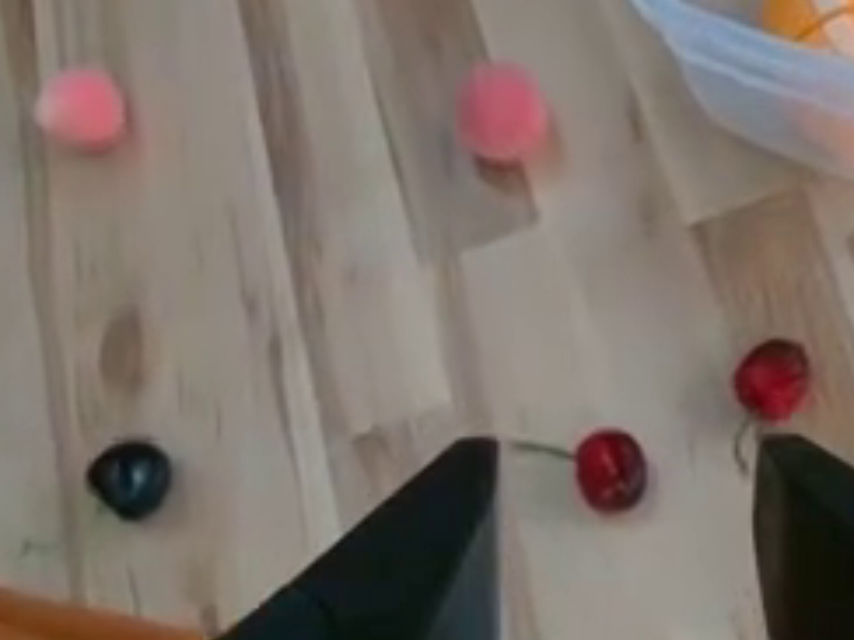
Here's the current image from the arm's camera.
If a laser pointer held at the dark purple fruit located at (124, 480) put its dot on the pink fruit located at (502, 110), in which direction across the image was it shining, left or right?
right

Sweeping your eyes across from the right edge, would the dark purple fruit located at (124, 480) be seen before or after the midpoint?
after

In a mirrored, selfie-style preview of this shot, which way from the orange toy fruit located at (834, 19) is the pink fruit located at (502, 110): right or left?
right

